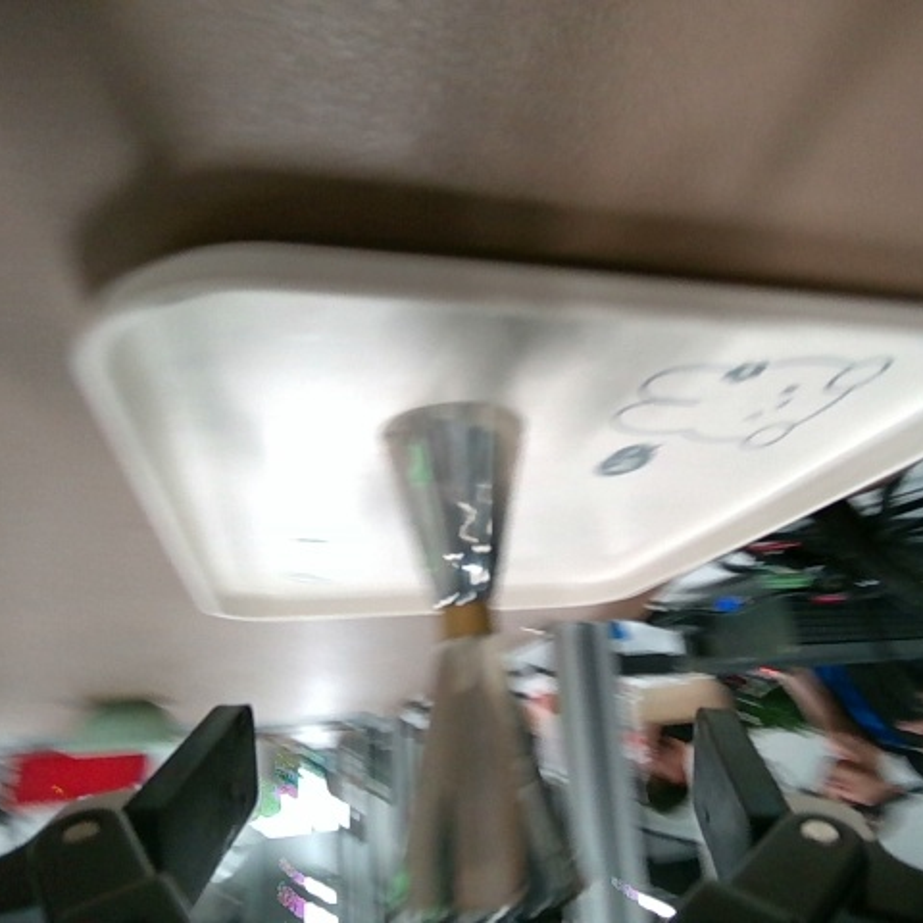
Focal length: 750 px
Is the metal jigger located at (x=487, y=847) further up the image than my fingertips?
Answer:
no
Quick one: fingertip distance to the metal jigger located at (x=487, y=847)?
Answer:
2.1 cm
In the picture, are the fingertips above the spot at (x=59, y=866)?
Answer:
yes
